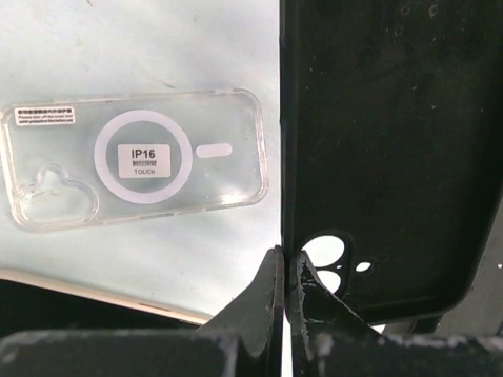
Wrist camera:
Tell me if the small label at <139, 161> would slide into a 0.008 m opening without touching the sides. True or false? false
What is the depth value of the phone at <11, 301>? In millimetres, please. roughly 232 mm
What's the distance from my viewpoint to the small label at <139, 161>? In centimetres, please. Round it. roughly 25 cm
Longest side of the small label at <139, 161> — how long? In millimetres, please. roughly 30 mm
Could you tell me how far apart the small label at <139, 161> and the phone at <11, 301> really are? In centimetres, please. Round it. roughly 11 cm
